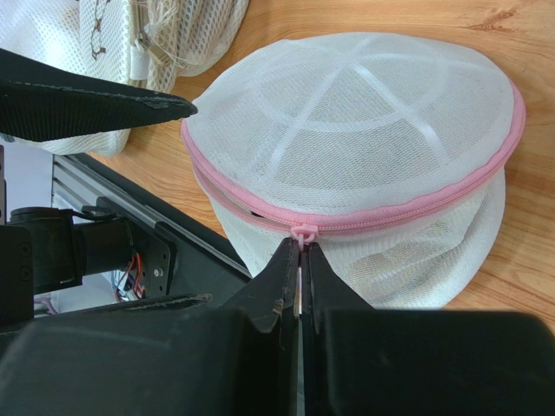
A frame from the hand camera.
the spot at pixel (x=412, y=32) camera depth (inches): 8.9
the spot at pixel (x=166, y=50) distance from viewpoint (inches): 11.0
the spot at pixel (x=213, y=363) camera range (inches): 1.3
